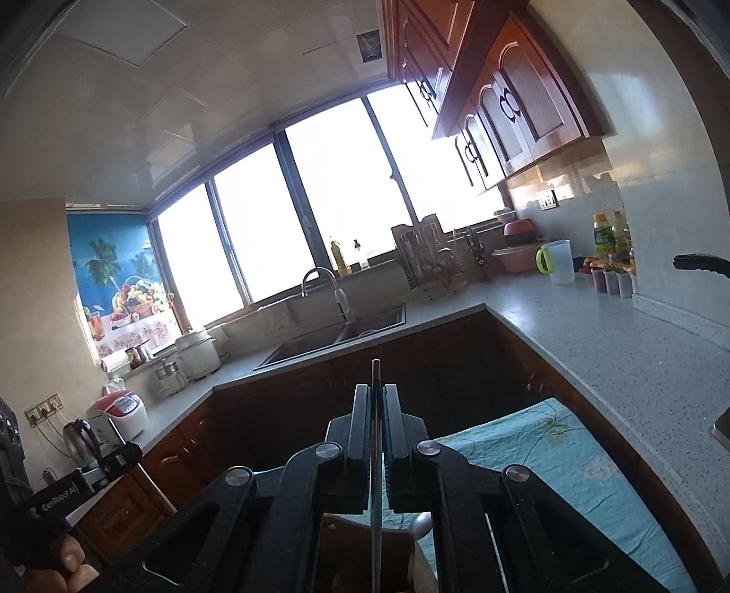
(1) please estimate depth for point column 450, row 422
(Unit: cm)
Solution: 121.7 centimetres
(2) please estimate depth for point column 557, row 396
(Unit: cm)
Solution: 55.5 centimetres
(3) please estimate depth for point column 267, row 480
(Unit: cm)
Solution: 6.5 centimetres
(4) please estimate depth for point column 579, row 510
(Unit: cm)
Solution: 22.2 centimetres
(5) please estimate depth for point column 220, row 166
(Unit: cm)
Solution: 187.3 centimetres
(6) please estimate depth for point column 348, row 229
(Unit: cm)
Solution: 186.1 centimetres
